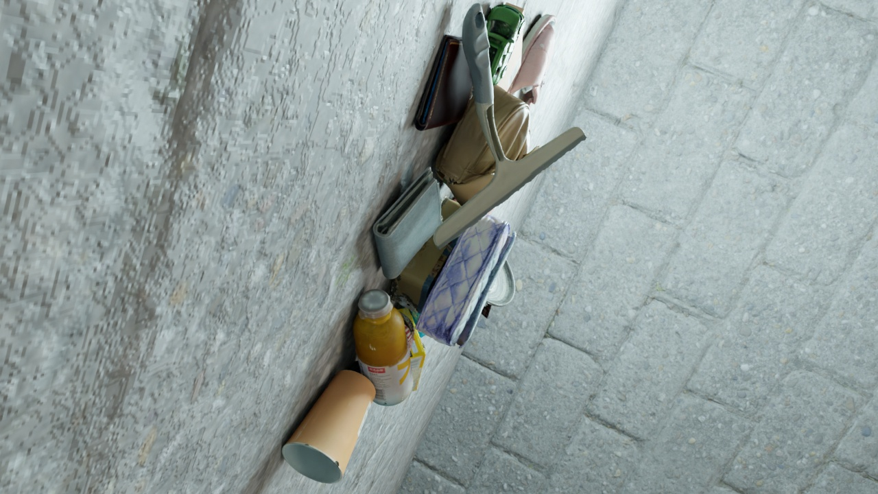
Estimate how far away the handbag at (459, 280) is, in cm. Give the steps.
Edge pixels: (494, 217), (437, 341)
Physical size ≈ 19.3 cm
Apparent size = √((494 - 437)² + (341 - 217)²) = 136 px
Focal length ≈ 630 px
Depth = focal length × physical size / apparent size = 630 × 19.3 / 136 = 89.4 cm
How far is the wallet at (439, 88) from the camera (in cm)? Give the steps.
Edge pixels: (456, 37), (422, 130)
Physical size ≈ 10.7 cm
Apparent size = √((456 - 422)² + (130 - 37)²) = 99 px
Depth = focal length × physical size / apparent size = 630 × 10.7 / 99 = 68.1 cm
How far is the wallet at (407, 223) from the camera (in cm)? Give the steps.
Edge pixels: (440, 185), (378, 260)
Physical size ≈ 11.4 cm
Apparent size = √((440 - 378)² + (260 - 185)²) = 97 px
Depth = focal length × physical size / apparent size = 630 × 11.4 / 97 = 74.0 cm
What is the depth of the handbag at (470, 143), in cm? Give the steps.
Edge pixels: (437, 175), (528, 104)
Physical size ≈ 15.6 cm
Apparent size = √((528 - 437)² + (175 - 104)²) = 115 px
Depth = focal length × physical size / apparent size = 630 × 15.6 / 115 = 85.5 cm
